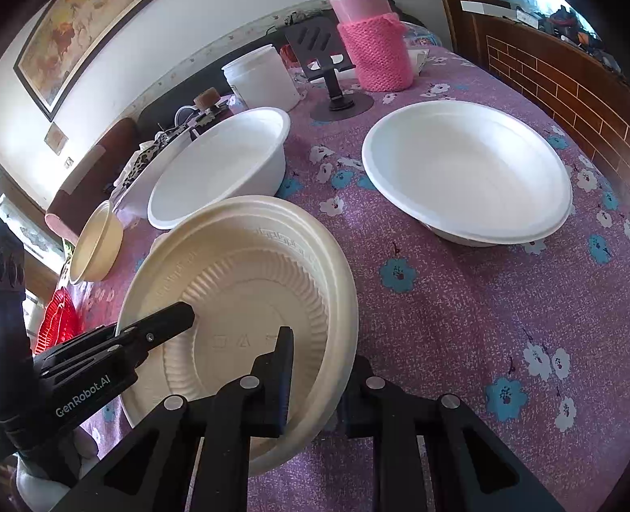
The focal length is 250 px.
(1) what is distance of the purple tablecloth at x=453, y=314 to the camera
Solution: 107 mm
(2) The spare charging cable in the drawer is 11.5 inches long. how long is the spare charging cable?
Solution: 11.5 inches
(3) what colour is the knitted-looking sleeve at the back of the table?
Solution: pink
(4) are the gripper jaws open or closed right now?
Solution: open, around a bowl's rim
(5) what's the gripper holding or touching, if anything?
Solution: It has the rim of a cream-coloured bowl between its jaws.
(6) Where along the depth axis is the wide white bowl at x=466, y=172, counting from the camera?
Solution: 157 mm
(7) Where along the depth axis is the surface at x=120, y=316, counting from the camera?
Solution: 120 mm
